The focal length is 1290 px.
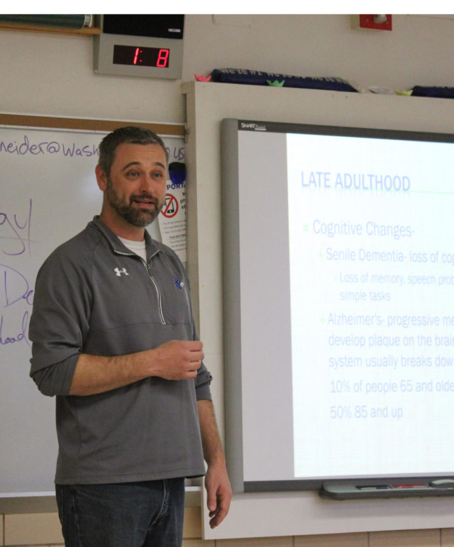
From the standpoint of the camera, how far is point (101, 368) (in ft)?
7.43

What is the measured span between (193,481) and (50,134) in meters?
1.39

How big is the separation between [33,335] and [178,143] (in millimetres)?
2792

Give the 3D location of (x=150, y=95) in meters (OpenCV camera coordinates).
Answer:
(-0.30, -0.69, 5.05)

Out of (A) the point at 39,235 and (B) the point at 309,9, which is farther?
(A) the point at 39,235

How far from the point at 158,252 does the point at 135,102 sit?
2.36 metres

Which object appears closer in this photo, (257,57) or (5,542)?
(5,542)

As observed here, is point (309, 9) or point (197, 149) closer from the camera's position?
point (309, 9)

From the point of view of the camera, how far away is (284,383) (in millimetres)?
4926

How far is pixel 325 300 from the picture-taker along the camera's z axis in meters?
5.11

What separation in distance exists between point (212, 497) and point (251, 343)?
85.3 inches

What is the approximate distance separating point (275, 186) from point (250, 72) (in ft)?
1.66

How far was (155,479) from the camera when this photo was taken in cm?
234

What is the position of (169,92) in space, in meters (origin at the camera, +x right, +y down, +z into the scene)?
(-0.23, -0.72, 5.11)

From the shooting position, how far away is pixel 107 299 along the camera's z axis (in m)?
2.41

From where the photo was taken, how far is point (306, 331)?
504cm

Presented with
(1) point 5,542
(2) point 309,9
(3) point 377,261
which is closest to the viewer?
(2) point 309,9

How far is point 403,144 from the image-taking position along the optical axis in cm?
539

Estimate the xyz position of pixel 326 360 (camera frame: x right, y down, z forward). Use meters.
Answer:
(0.39, 0.34, 5.04)

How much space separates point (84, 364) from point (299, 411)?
109 inches

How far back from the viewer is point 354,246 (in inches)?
205

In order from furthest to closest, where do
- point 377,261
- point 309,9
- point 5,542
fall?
point 377,261
point 5,542
point 309,9

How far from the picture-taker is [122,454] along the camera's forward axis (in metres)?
2.30
